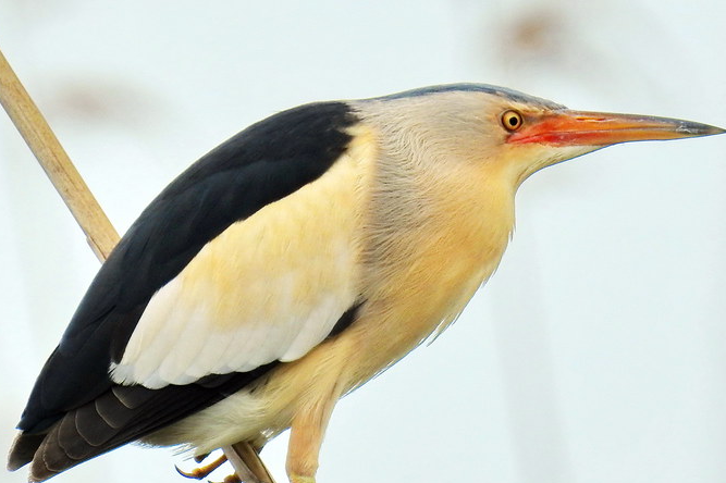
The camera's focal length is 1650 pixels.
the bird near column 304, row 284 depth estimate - 46 centimetres.
